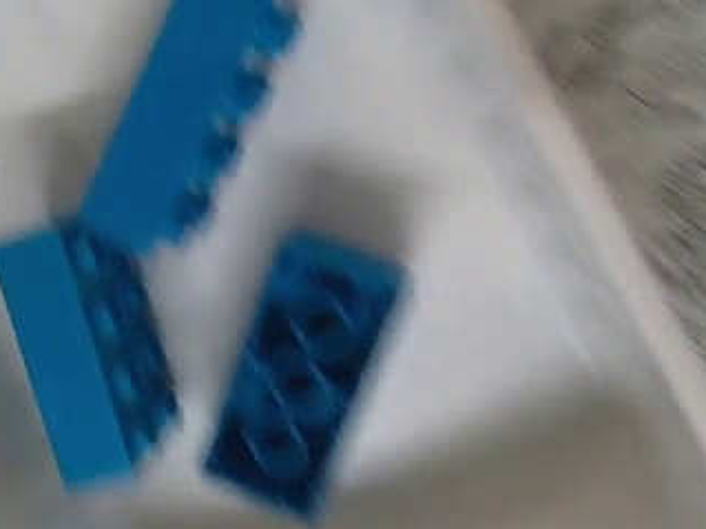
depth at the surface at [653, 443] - 8.7 in.
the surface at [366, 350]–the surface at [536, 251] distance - 1.9 in.
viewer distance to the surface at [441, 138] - 8.1 in.
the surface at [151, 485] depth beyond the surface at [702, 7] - 1.5 in.
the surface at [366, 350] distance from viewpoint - 7.9 in.
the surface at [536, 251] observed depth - 8.3 in.
